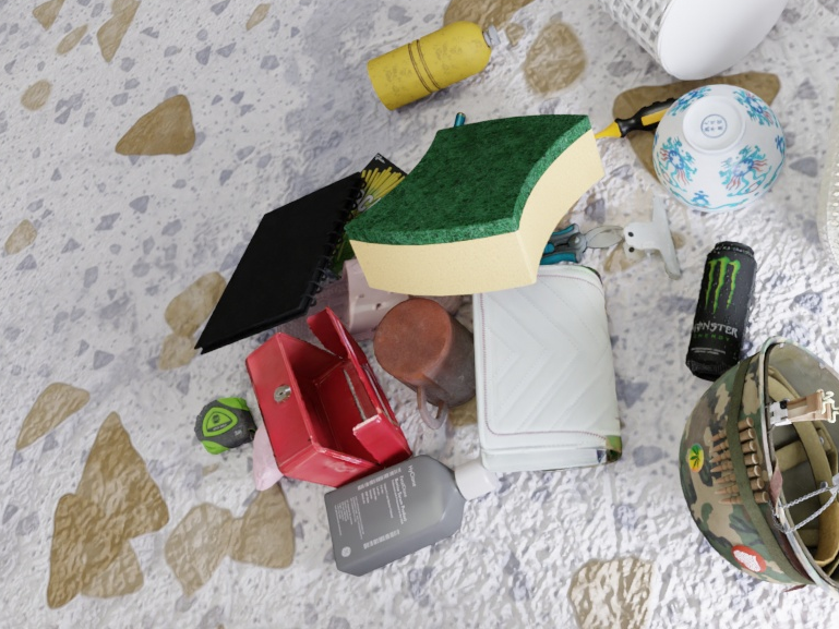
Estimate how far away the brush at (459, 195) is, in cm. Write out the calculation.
Opposite edges: (346, 226), (586, 191)
Physical span across the view ≈ 25.7 cm
Apparent span = √((586 - 346)² + (226 - 191)²) = 243 px
Focal length ≈ 1000 px
Depth = focal length · physical span / apparent span = 1000 · 25.7 / 243 = 105.8 cm
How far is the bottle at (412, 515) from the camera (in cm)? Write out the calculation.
Opposite edges: (332, 552), (498, 481)
Physical span across the view ≈ 18.3 cm
Apparent span = √((498 - 332)² + (552 - 481)²) = 181 px
Depth = focal length · physical span / apparent span = 1000 · 18.3 / 181 = 101.1 cm
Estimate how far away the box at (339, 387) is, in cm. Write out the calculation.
Opposite edges: (274, 334), (344, 484)
Physical span across the view ≈ 17.5 cm
Apparent span = √((344 - 274)² + (484 - 334)²) = 166 px
Depth = focal length · physical span / apparent span = 1000 · 17.5 / 166 = 105.4 cm
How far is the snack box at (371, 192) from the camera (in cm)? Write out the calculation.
Opposite edges: (396, 165), (330, 269)
Physical span across the view ≈ 15.0 cm
Apparent span = √((396 - 330)² + (269 - 165)²) = 123 px
Depth = focal length · physical span / apparent span = 1000 · 15.0 / 123 = 122.0 cm
